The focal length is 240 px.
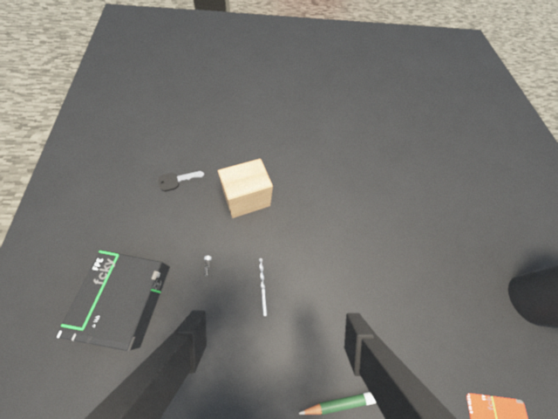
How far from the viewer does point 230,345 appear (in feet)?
0.709

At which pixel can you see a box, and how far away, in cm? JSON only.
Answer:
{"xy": [115, 301], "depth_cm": 20.1}

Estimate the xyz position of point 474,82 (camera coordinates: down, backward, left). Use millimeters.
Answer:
(-221, -412, -341)

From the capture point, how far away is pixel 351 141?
1.084 feet

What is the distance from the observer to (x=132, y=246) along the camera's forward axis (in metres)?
0.245

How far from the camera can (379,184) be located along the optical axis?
30.5 centimetres

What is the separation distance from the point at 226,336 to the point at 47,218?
0.224m

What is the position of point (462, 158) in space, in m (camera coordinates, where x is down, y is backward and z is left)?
(-0.073, -0.336, -0.261)

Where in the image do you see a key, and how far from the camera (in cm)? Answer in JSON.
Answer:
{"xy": [174, 180], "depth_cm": 27.7}

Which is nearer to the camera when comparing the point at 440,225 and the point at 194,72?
the point at 440,225

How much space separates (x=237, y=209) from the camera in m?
0.251

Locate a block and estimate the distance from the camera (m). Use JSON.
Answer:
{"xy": [246, 187], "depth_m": 0.231}

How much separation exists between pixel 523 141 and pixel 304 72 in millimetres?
353

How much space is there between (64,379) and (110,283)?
0.270 ft

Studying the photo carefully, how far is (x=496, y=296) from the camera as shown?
25.8cm

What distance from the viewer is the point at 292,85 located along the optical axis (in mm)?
367

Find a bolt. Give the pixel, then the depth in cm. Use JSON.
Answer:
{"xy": [207, 265], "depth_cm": 23.8}

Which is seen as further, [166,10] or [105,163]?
[166,10]

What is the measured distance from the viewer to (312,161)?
1.019 feet

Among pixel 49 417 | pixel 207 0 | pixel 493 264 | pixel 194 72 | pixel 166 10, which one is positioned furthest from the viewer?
pixel 207 0

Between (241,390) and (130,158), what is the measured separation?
0.277 meters

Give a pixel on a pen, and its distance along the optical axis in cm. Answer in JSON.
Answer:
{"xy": [341, 404], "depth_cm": 19.9}
